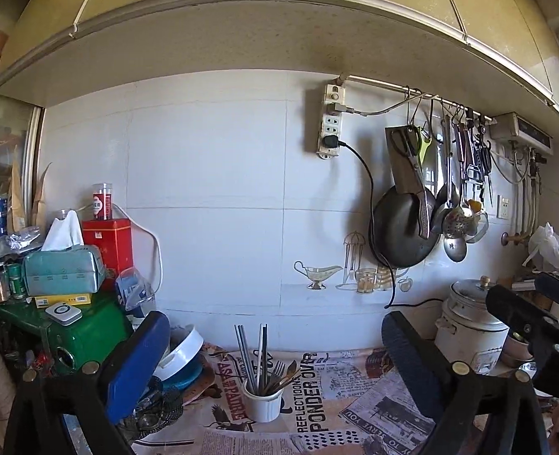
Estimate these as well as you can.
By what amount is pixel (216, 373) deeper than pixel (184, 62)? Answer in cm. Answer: 10 centimetres
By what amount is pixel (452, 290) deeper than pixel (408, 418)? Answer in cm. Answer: 18 centimetres
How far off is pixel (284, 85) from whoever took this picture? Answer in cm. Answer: 62 centimetres
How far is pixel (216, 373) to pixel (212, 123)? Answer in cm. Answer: 69 centimetres
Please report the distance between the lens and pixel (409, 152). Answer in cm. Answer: 57 centimetres
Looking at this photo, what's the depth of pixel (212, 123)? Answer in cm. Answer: 62 centimetres
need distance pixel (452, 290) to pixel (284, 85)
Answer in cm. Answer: 75 centimetres
